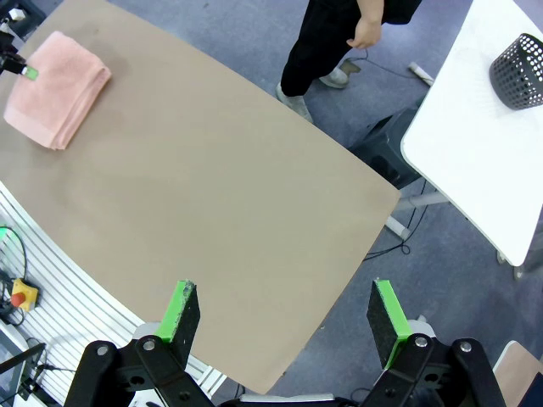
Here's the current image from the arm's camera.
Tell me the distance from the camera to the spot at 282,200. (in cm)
68.6

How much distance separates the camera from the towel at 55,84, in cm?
54.5

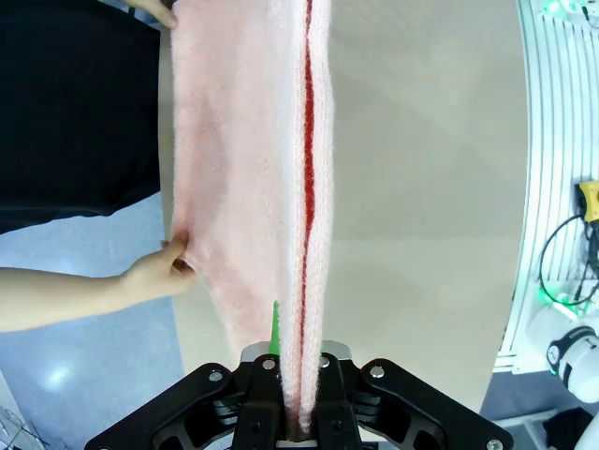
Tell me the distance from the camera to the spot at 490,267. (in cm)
49.3

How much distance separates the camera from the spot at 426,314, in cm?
52.5

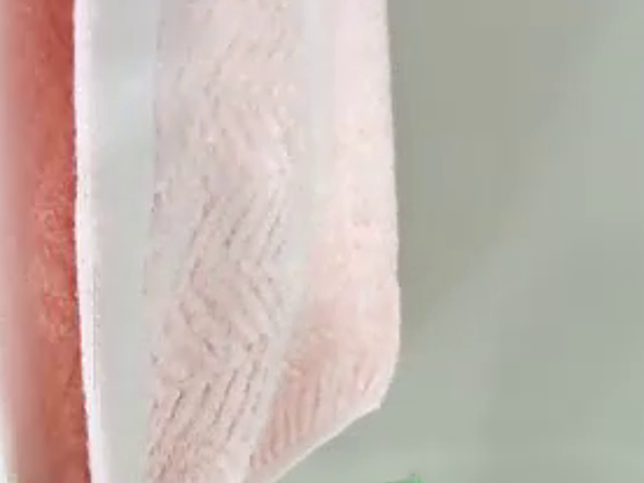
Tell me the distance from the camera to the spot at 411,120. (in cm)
50.5

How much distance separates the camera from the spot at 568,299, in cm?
50.2

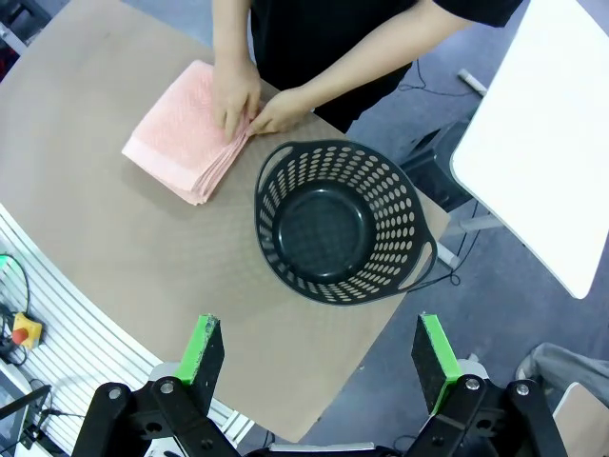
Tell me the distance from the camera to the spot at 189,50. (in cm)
68.6

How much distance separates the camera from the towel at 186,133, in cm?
61.6

